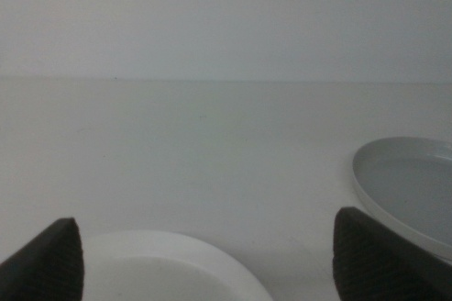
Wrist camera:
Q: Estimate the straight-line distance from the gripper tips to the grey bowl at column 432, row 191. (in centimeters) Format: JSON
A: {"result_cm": 37.0}
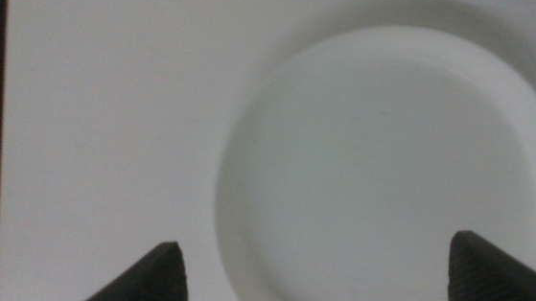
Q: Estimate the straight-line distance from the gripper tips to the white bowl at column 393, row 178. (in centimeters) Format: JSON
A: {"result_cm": 12.3}
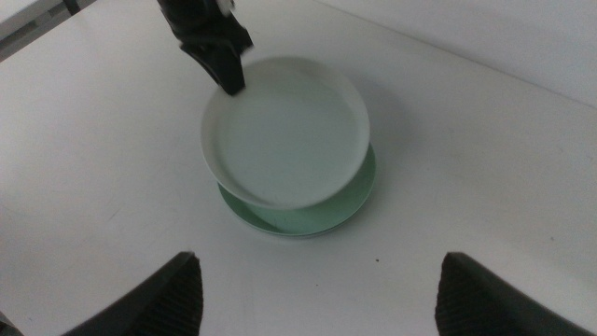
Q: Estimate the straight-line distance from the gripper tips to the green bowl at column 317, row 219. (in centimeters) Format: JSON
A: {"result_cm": 34.6}
